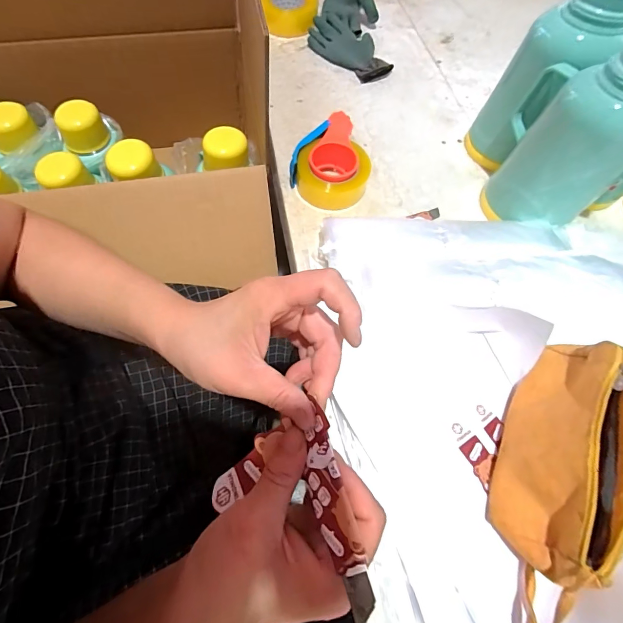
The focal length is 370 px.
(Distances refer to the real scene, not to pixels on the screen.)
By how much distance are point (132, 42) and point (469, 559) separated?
1.018 metres

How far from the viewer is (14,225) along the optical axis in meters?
0.287

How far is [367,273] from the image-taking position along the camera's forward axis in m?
0.490

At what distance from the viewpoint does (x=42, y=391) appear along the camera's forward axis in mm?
266

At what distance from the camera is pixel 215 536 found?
0.220 meters

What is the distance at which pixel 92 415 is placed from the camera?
36.6 centimetres

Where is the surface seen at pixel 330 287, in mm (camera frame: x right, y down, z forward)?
(10, -16, 219)

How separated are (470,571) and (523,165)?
1.696ft

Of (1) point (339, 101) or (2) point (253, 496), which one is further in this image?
(1) point (339, 101)

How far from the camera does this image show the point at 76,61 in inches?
27.87

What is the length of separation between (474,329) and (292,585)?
0.359m

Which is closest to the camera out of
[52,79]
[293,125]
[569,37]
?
[569,37]

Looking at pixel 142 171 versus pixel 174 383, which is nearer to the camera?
pixel 174 383

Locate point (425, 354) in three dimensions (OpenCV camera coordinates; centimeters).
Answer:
(13.4, 4.7, 46.8)

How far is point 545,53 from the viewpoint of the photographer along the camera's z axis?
0.516 meters

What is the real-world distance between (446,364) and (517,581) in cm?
20.6

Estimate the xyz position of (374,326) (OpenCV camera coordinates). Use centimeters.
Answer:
(7.7, 1.5, 47.8)

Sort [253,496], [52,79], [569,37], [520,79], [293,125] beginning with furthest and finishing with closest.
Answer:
[52,79] > [293,125] > [520,79] > [569,37] > [253,496]

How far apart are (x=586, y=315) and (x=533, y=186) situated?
0.678 feet

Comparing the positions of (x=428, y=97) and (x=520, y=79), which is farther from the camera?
(x=428, y=97)

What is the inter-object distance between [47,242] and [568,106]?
61.9 cm

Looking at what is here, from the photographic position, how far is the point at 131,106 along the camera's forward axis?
82.8 centimetres

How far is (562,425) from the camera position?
0.378 m
